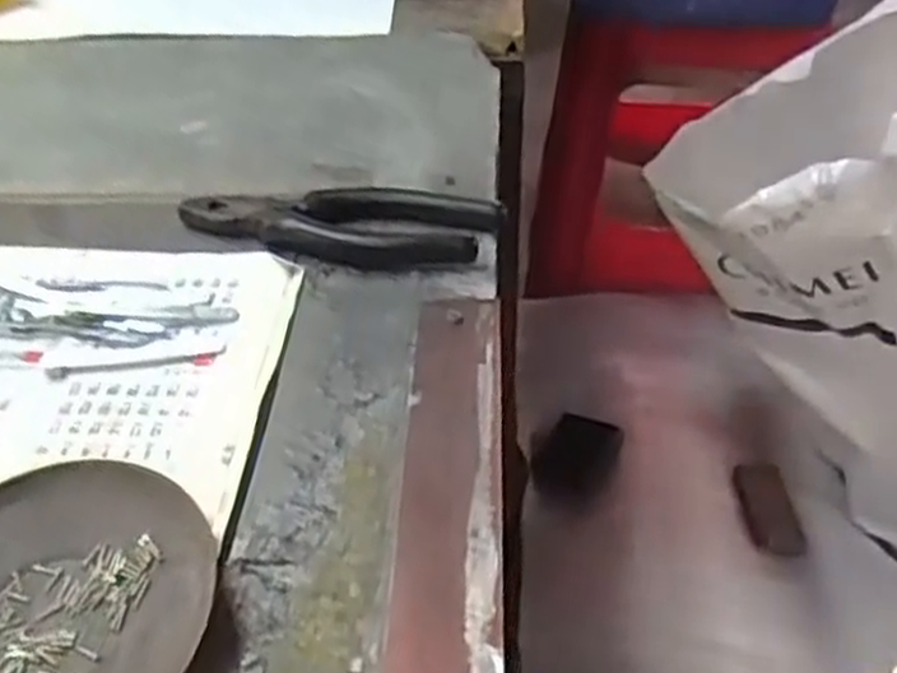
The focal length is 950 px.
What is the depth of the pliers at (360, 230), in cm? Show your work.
Edge pixels: (181, 220), (503, 220)
Physical span across the line of sight ≈ 16.5 cm
Apparent span = 503 - 181 = 322 px
Depth = focal length * physical span / apparent span = 950 * 16.5 / 322 = 48.7 cm
